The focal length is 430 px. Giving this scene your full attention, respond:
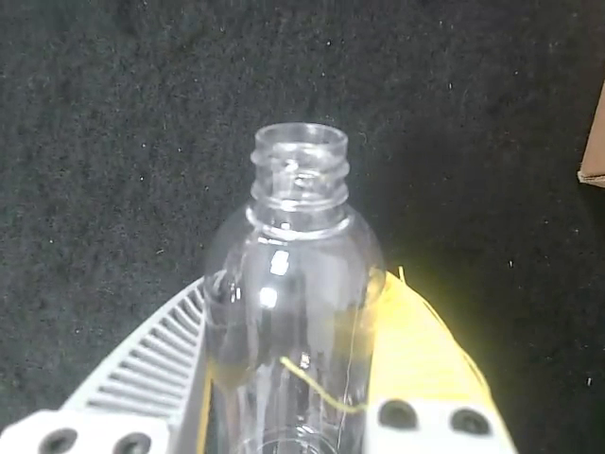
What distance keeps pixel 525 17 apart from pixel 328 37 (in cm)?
7.7

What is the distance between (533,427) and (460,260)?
0.075 m

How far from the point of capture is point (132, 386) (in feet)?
0.278

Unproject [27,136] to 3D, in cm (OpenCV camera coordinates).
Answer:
(-11.0, -3.5, 17.9)

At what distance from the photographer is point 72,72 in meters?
0.177

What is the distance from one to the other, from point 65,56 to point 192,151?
65 mm

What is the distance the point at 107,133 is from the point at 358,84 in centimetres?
10.4

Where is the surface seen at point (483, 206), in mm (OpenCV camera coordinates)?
(77, -5, 173)

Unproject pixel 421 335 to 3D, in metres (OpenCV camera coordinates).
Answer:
(0.030, 0.027, 0.100)

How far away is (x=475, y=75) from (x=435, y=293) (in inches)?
3.48

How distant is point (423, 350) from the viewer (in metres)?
0.095

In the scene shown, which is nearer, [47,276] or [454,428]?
[454,428]

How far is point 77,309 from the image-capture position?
0.182 m

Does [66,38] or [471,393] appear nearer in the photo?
[471,393]

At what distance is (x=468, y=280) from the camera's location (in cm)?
17.5

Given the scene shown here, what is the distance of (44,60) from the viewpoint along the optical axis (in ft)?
0.581

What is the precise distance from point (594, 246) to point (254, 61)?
155 mm

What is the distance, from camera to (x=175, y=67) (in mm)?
175

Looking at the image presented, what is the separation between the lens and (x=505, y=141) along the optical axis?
6.76 inches

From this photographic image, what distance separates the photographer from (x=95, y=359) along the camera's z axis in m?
0.182

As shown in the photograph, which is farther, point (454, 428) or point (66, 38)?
point (66, 38)
